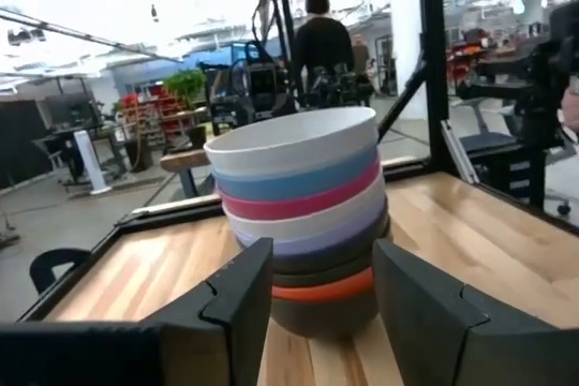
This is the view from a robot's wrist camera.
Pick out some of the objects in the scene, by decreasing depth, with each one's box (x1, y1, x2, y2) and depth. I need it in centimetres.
1. green potted plant: [163, 70, 206, 108]; 198.4 cm
2. black office chair: [29, 248, 90, 294]; 59.7 cm
3. dark gray bowl: [271, 287, 378, 339]; 30.0 cm
4. white bowl: [223, 174, 385, 240]; 26.5 cm
5. pink bowl: [219, 158, 381, 220]; 25.8 cm

